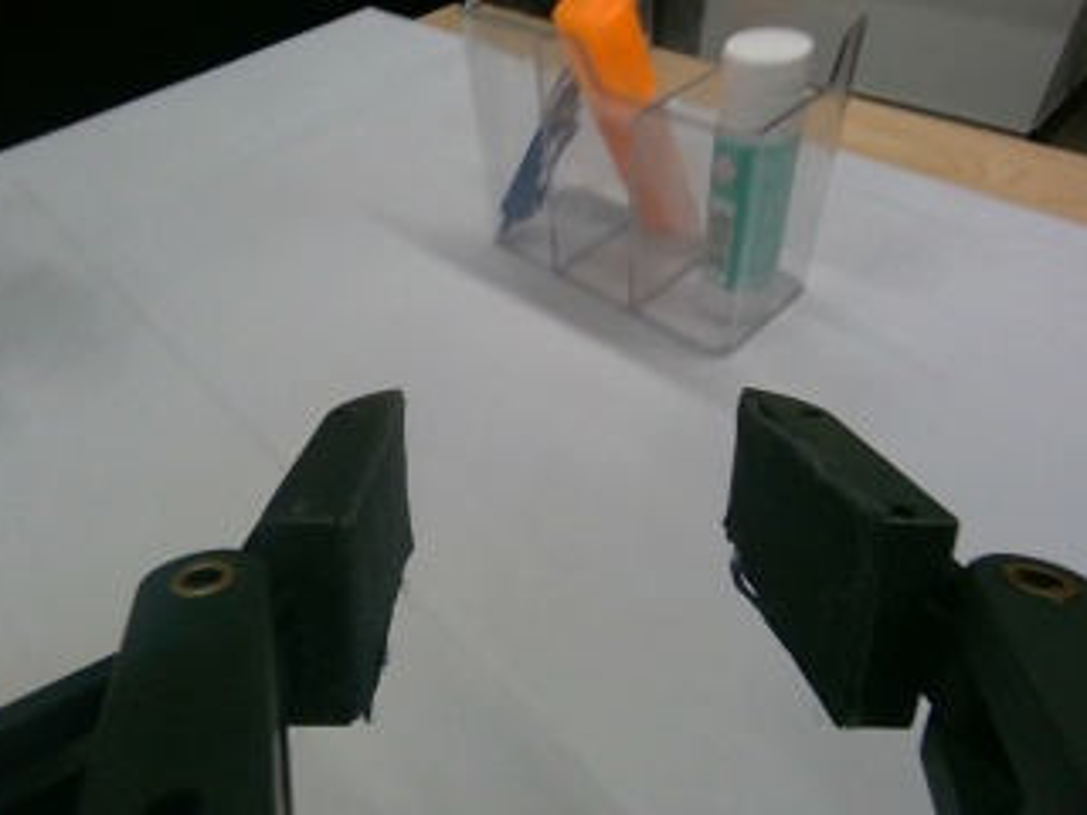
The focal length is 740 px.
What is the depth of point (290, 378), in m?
0.285
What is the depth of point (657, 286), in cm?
27.0
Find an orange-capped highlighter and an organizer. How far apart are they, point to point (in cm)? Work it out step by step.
Orange-capped highlighter: at (613, 66), depth ≈ 23.8 cm
Organizer: at (599, 215), depth ≈ 27.1 cm
Offset in the image plane ≈ 4.0 cm
Depth offset = 27.1 − 23.8 = 3.3 cm
Straight-line distance = √(offset in the image plane² + depth offset²) = √(4.0² + 3.3²) = 5.2 cm
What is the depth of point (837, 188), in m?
0.337
